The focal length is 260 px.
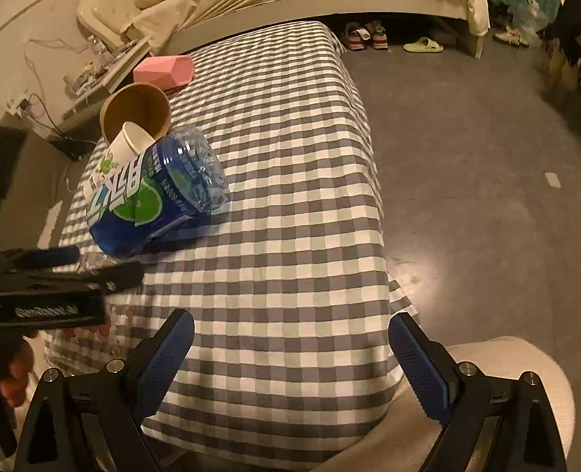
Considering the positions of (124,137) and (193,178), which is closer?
(193,178)

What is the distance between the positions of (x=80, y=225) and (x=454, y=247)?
0.821 metres

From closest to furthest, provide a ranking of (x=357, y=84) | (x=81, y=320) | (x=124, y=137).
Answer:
(x=81, y=320)
(x=124, y=137)
(x=357, y=84)

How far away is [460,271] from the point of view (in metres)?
0.595

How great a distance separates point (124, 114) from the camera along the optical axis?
0.790 feet

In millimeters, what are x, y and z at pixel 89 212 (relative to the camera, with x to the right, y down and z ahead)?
(-157, -19, 158)

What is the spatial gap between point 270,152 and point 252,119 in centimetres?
5.7

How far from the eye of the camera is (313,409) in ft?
0.425

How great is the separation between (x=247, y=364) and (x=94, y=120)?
985 mm

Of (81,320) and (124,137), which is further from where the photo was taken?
(124,137)

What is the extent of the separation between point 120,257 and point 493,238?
2.791 feet

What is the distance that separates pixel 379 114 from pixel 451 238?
542 millimetres

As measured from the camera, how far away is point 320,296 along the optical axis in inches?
6.23

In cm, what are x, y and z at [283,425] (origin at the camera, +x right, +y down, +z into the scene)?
(-0.5, 11.6, 12.9)

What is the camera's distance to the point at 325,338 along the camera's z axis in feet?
0.481

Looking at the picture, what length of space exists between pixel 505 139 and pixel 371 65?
71.5 centimetres

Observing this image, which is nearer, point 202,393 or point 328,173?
point 202,393

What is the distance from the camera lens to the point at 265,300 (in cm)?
16.5

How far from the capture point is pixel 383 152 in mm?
804

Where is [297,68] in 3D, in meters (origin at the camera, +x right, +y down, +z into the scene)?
(0.008, -0.207, 0.273)

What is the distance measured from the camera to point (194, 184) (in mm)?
164

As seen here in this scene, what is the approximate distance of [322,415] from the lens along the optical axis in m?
0.127

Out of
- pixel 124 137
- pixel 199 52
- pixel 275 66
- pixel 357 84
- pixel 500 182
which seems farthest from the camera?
pixel 357 84
